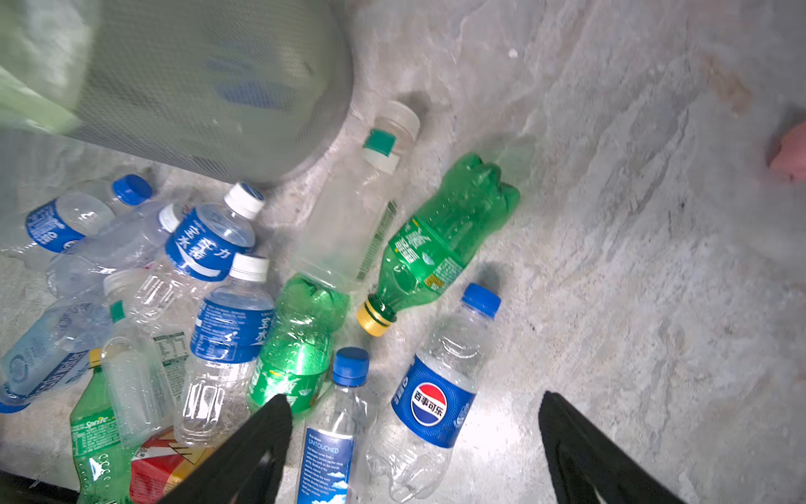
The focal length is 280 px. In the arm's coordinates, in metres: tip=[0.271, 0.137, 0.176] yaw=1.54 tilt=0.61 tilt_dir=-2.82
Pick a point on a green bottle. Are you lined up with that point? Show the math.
Green bottle: at (435, 244)
Spot straight below the gripper: (448, 336)
Error right in the image ≈ -0.008 m
Error up in the image ≈ 0.065 m
Image right, in the arm's axes = (cos(yaw), sin(yaw)) = (cos(1.54), sin(1.54)) = (0.031, 1.000)
Image up, in the arm's axes = (-sin(yaw), cos(yaw)) = (-1.000, 0.031)
Move = error right × image right + error up × image up = -0.008 × (0.031, 1.000) + 0.065 × (-1.000, 0.031) = (-0.065, -0.006) m
New position = tip + move = (0.271, 0.137) + (-0.065, -0.006) = (0.206, 0.131) m
Distance to move = √((-0.065)² + (-0.006)²) = 0.065 m
Lined up (within 0.02 m)? 0.065 ≥ 0.02, so no
